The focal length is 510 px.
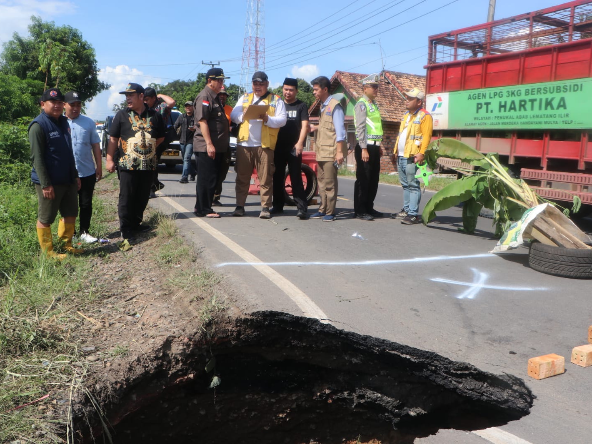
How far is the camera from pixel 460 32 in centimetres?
1031

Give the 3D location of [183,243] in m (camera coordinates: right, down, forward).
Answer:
(-1.19, 0.23, 5.34)

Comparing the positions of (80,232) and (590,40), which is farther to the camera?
(590,40)

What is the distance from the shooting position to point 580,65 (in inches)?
320

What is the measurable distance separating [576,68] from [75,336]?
835cm

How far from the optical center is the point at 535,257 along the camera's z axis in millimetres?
5261

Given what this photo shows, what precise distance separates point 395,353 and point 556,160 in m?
6.87

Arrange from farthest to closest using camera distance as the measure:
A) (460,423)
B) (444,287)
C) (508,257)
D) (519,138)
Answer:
1. (519,138)
2. (508,257)
3. (444,287)
4. (460,423)

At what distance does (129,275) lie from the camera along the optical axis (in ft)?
15.4

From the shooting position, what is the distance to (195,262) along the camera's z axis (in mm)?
4762

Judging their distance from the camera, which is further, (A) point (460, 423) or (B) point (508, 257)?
(B) point (508, 257)

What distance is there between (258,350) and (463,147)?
15.5ft

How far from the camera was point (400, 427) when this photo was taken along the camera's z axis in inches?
136

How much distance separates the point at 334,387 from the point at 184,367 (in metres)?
1.10

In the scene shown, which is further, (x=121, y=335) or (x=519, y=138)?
(x=519, y=138)

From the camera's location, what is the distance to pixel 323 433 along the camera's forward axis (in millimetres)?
3785

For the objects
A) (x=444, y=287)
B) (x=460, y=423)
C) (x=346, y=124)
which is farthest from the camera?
(x=346, y=124)

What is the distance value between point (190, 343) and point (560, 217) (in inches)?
167

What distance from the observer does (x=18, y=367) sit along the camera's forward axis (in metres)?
2.86

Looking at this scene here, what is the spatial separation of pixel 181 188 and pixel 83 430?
9.04 m

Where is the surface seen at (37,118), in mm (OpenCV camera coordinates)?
(-2523, -1011, 4896)

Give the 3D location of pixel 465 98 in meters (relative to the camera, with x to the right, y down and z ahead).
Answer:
(3.42, -2.49, 10.27)

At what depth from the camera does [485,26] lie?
9820 mm
